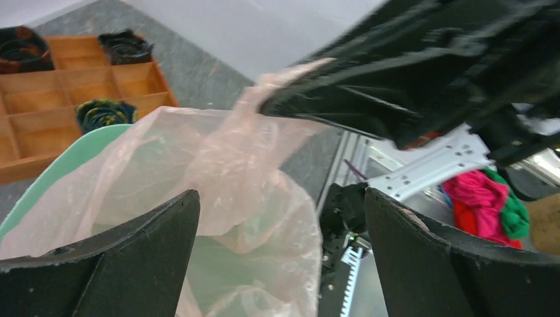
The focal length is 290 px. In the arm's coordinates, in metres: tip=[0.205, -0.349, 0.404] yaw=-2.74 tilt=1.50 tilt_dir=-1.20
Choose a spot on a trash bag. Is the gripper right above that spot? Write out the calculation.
Trash bag: at (265, 237)
Spot straight below the gripper: (192, 304)
Error right in the image: about 0.026 m
Error up in the image: about 0.016 m
Image right, in the arm's axes = (cos(yaw), sin(yaw)) = (cos(-2.74), sin(-2.74)) = (-0.920, -0.391)
Image up, in the arm's axes = (-sin(yaw), cos(yaw)) = (0.391, -0.920)
Move = error right * image right + error up * image up = 0.026 * (-0.920, -0.391) + 0.016 * (0.391, -0.920) = (-0.018, -0.025) m
Goal = tip + move = (0.205, -0.349) + (-0.018, -0.025) = (0.187, -0.374) m
Length of the move = sqrt((-0.018)^2 + (-0.025)^2) = 0.031 m
Lined up (within 0.02 m)? 0.031 >= 0.02, so no
